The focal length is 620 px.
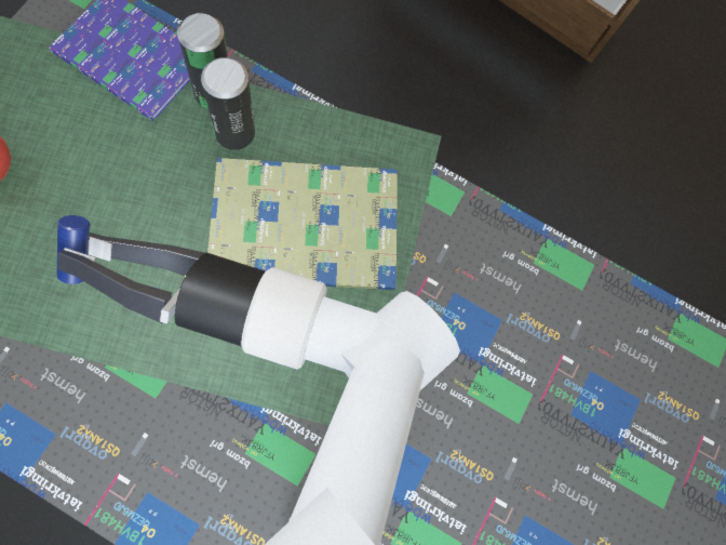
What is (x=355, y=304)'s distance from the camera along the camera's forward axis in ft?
2.545

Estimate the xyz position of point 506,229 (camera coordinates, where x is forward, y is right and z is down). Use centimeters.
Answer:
(82.7, 18.9, -5.7)

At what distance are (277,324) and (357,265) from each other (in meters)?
0.315

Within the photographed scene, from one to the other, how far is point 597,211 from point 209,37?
1.378m

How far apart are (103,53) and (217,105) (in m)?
0.240

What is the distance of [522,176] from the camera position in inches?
70.60

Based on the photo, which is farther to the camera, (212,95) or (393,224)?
(393,224)

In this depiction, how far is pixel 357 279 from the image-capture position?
2.538 feet

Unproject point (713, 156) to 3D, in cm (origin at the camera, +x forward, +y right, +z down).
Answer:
(188.1, 104.2, -34.6)

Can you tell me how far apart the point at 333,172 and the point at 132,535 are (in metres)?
0.493

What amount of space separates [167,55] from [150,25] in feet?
0.177

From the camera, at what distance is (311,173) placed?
80.6 centimetres

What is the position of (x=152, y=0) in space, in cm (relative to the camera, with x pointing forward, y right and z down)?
(182.2, -62.6, -81.0)

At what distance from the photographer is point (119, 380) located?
720mm

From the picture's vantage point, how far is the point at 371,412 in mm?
407

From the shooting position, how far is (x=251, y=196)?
0.788 meters

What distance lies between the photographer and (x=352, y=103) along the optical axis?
180.0 cm

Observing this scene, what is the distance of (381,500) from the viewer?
361 mm

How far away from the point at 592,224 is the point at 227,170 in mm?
1282
